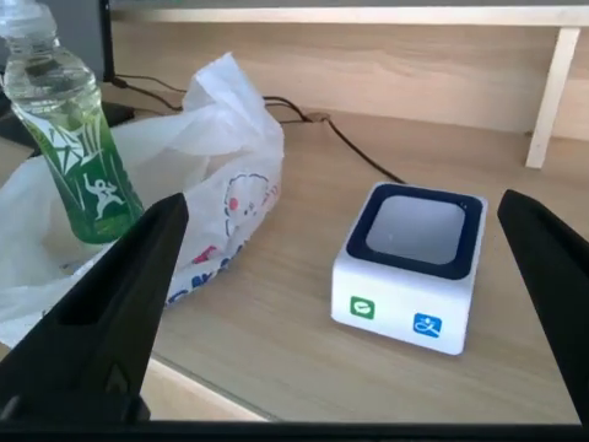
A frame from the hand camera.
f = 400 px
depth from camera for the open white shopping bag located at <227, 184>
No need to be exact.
Around 35 cm.
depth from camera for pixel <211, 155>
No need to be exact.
Around 50 cm.
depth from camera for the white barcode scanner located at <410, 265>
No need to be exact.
Around 26 cm.
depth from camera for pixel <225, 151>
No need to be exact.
Around 50 cm.
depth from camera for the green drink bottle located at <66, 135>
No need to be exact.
Around 33 cm.
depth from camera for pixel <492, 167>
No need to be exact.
Around 47 cm.
